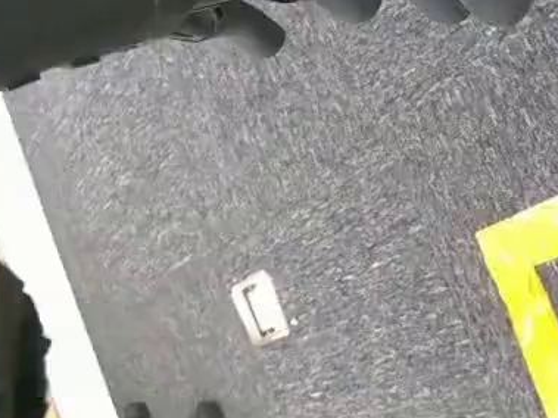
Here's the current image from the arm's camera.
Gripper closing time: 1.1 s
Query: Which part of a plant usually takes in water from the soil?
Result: The roots
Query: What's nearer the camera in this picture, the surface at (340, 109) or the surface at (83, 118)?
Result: The surface at (340, 109)
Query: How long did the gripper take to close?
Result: 1.1 s
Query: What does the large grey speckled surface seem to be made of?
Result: Carpet or a similar textured material
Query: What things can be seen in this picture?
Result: A speckled grey surface, a small pale rectangular object, a yellow frame-like shape, a white strip and some dark gripper parts.
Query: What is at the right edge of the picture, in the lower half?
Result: A yellow frame-like shape with a corner
